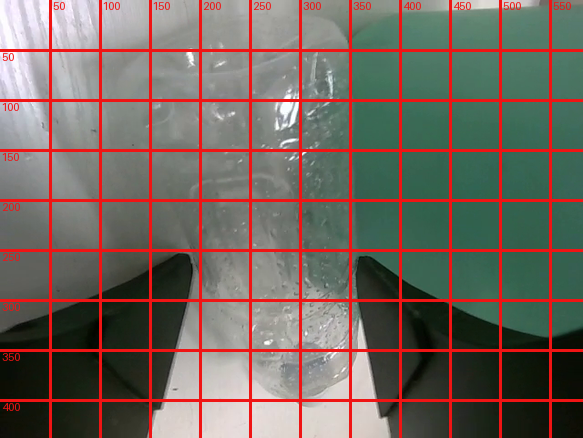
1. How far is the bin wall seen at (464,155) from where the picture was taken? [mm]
136 millimeters
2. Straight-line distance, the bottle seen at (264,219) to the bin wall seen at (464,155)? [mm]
81 millimeters
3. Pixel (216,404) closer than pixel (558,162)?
nope
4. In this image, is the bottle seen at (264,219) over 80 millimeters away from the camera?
yep
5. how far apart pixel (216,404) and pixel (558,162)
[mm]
206 millimeters
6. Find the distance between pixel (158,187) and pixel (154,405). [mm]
72 millimeters
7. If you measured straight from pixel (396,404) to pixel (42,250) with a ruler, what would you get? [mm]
111 millimeters
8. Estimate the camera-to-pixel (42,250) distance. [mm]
107 millimeters
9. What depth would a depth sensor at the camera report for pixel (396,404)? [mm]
94 millimeters
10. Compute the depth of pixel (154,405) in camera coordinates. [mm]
112 millimeters
